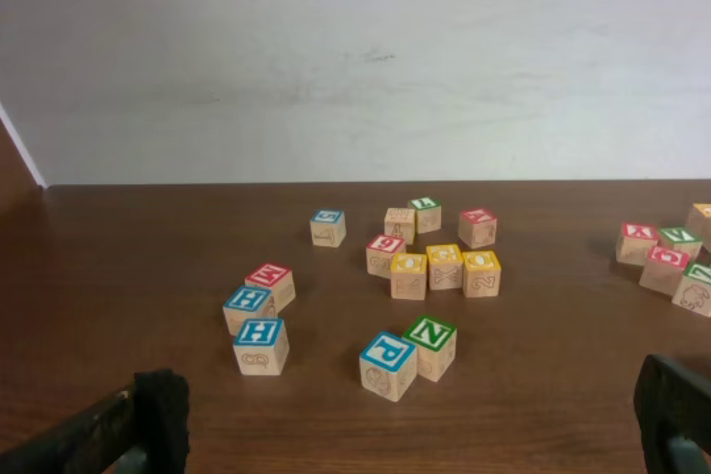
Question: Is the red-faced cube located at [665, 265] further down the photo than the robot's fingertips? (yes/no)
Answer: No.

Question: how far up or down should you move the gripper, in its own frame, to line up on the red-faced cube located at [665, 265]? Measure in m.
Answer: 0.116 m down.

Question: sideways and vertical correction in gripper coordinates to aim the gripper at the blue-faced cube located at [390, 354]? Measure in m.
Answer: 0.005 m to the left; 0.128 m down.

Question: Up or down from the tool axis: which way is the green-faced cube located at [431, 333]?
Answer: Down.

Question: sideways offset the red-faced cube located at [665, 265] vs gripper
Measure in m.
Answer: 0.238 m to the right.

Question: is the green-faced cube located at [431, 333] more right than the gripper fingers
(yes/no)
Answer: Yes.

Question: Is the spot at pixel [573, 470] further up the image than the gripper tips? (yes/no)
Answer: No.

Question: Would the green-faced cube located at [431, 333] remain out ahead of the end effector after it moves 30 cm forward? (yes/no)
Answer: No.

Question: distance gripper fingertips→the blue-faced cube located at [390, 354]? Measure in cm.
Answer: About 20.2 cm.

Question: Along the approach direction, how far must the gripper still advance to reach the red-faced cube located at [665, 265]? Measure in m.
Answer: About 0.259 m.

